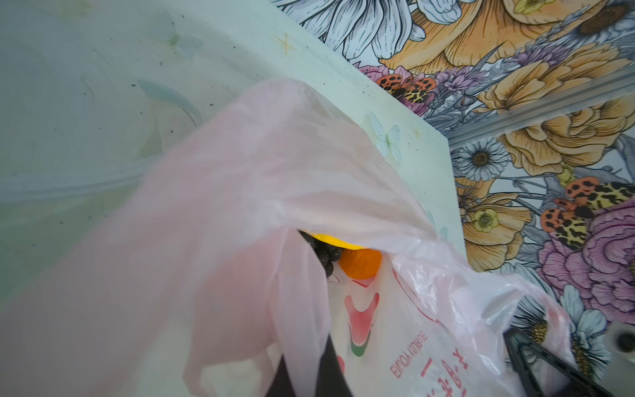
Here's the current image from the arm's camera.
[request] Find the distance between point (51, 324) and the camera. I need it in mm. Roughly is fine. Format: JSON
[reply] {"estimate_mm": 137}
[request] Which of point (63, 30) and point (512, 240) is the camera farther from? Format: JSON
[reply] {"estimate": "point (512, 240)"}
[request] How long would a straight line from point (512, 240) to point (199, 107) be? I need it in mm. Roughly is fine. Format: JSON
[reply] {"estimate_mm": 758}
